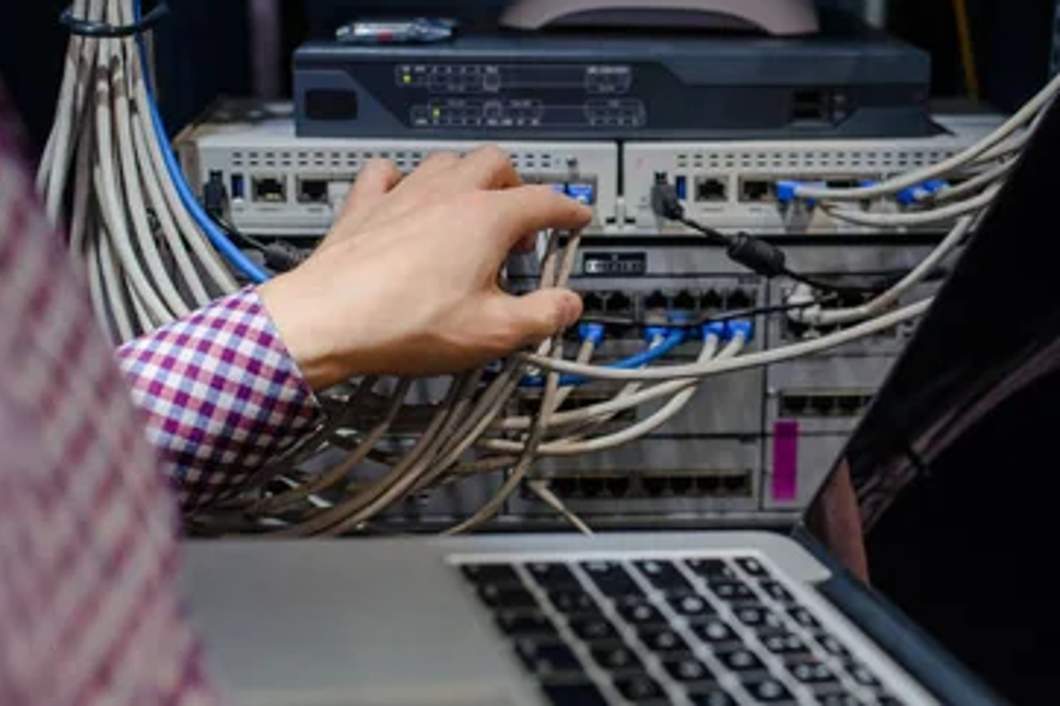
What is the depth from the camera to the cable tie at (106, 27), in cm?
107.2
